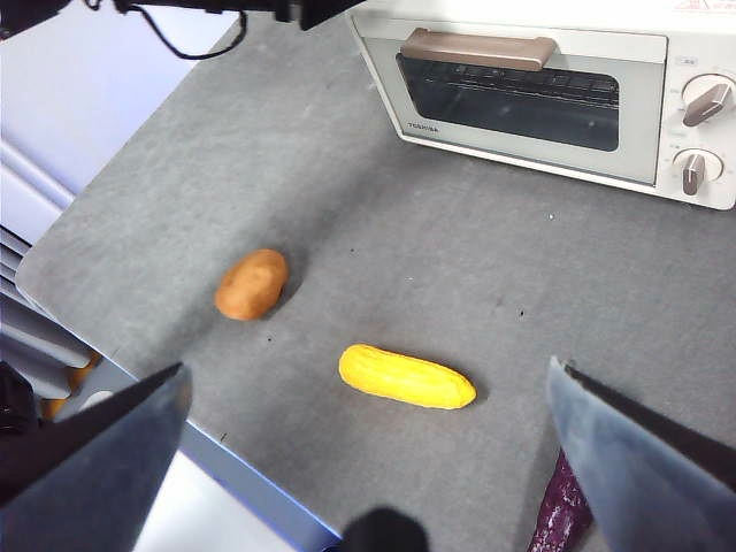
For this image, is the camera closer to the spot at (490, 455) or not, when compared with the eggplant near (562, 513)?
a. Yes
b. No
b. No
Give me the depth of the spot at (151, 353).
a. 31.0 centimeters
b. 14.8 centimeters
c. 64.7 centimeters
c. 64.7 centimeters
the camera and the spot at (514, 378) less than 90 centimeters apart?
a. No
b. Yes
b. Yes
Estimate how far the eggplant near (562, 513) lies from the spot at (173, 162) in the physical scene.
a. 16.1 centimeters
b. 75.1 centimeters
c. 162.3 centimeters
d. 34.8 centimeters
b. 75.1 centimeters
